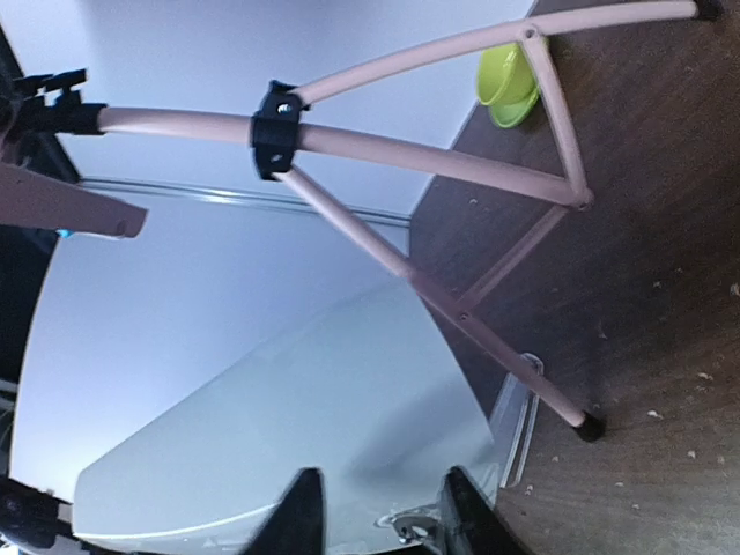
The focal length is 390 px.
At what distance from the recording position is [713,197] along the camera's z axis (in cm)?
18.2

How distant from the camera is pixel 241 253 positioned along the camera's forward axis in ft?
3.002

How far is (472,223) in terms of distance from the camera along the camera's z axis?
1.896 ft

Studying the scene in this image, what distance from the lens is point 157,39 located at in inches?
21.16

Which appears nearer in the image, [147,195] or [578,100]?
[578,100]

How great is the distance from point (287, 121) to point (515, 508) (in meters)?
0.409

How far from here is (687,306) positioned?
199 mm

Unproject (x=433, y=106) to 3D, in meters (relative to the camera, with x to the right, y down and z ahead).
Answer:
(0.105, -0.309, 0.673)

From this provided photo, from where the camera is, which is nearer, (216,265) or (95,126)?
(95,126)

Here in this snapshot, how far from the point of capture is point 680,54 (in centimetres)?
20.0

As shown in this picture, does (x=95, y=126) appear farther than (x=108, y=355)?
No

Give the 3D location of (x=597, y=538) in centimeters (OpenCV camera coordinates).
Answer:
(17.2, 20.5, 22.3)

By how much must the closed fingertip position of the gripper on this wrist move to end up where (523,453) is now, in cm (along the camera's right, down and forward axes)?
(14.9, 12.8, 26.1)

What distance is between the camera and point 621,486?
0.722ft

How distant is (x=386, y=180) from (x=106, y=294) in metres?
0.732

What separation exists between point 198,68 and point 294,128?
21.99 inches

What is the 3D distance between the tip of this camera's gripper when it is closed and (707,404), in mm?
215

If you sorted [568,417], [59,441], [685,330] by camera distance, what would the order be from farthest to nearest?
[59,441] > [568,417] > [685,330]

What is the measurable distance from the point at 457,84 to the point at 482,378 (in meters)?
0.481

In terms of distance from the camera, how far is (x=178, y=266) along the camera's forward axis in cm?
86.5

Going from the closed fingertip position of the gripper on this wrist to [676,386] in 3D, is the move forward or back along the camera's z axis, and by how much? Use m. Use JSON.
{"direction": "forward", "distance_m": 0.104}

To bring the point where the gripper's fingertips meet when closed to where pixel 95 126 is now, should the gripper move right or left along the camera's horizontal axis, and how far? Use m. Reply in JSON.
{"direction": "left", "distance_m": 0.197}

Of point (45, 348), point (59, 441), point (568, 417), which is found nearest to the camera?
point (568, 417)

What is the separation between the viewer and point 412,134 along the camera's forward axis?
2.458ft

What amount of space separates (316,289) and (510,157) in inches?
22.71

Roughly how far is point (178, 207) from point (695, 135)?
3.398ft

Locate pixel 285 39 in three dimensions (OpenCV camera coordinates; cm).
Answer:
(-15.0, -38.8, 55.7)
